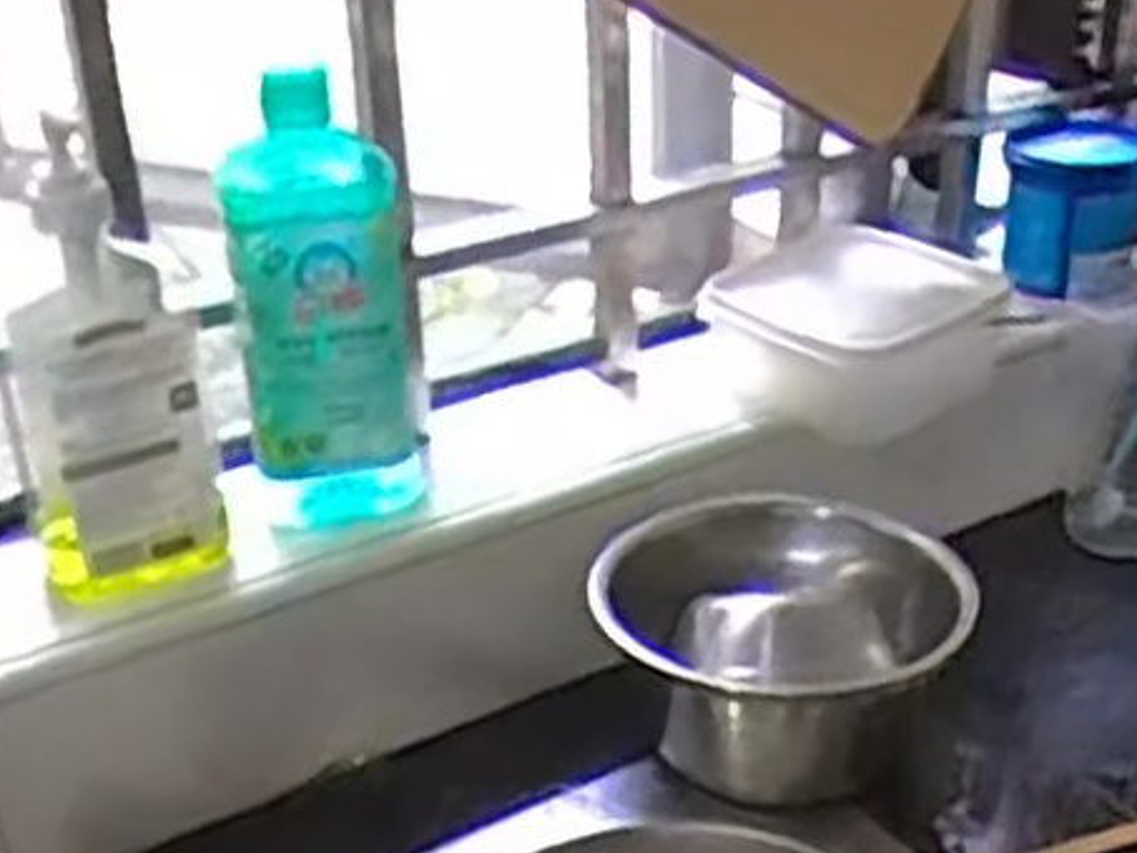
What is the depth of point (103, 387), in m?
0.684
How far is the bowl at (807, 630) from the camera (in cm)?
81.2
